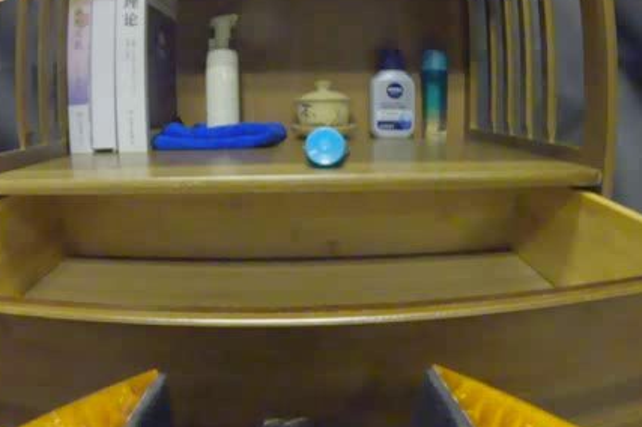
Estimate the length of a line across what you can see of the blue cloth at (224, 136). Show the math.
Physical size: about 15.2 cm
Edges: (155, 136), (284, 136)
Apparent size = 284 - 155 = 129 px
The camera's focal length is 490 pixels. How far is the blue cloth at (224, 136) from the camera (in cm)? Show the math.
Depth = focal length * physical size / apparent size = 490 * 15.2 / 129 = 57.7 cm
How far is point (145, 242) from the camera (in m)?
0.482
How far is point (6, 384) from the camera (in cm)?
15.2
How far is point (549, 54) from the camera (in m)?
0.423
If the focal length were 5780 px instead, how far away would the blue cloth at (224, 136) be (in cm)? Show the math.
Depth = focal length * physical size / apparent size = 5780 * 15.2 / 129 = 681.1 cm
